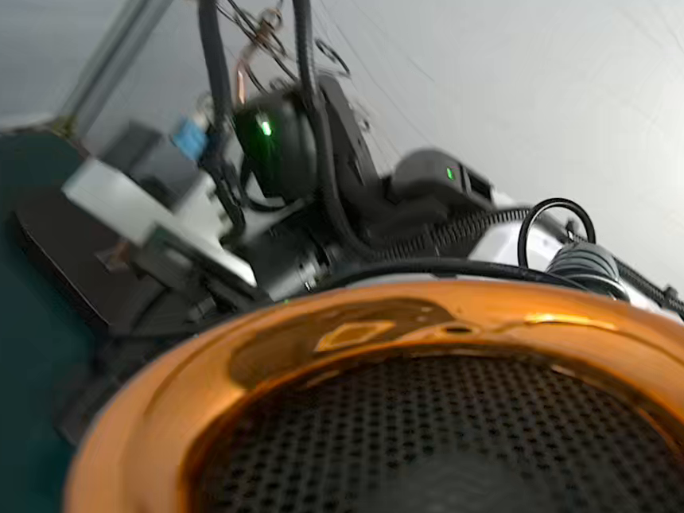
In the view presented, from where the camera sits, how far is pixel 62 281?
1.778 ft

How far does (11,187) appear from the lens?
58.5 cm

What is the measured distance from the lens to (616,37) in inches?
22.43

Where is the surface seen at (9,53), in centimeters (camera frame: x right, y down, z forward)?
(-37.0, -22.0, 69.9)

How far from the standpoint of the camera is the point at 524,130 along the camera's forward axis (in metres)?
0.639

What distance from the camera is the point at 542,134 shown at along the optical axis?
636 millimetres

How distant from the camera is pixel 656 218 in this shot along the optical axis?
0.643 m

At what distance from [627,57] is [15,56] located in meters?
0.716

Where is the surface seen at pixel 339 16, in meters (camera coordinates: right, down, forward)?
(0.001, -0.266, 0.638)

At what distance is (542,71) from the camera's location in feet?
1.981

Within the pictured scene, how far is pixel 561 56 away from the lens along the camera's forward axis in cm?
59.1

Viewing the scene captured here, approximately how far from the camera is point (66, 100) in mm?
767

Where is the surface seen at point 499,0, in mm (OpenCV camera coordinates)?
(182, -276, 584)

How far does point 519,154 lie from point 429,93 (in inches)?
5.36

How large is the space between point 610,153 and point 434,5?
0.276 m
